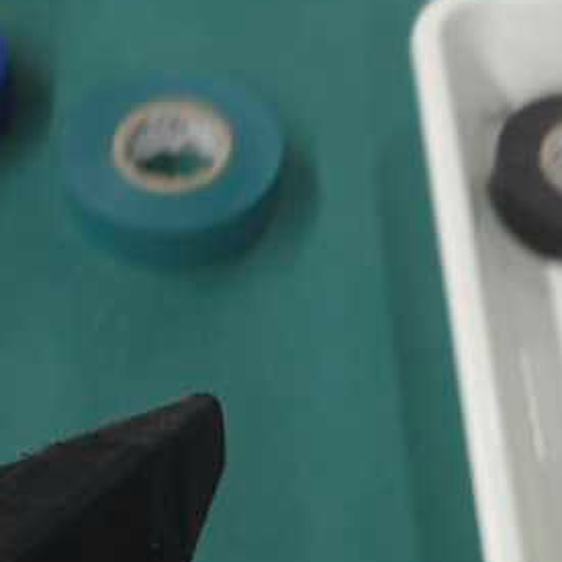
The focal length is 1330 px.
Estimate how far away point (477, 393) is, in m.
0.36
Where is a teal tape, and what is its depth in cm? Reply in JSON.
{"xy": [172, 160], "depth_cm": 44.3}
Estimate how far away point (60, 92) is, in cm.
45.8
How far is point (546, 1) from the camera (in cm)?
45.0
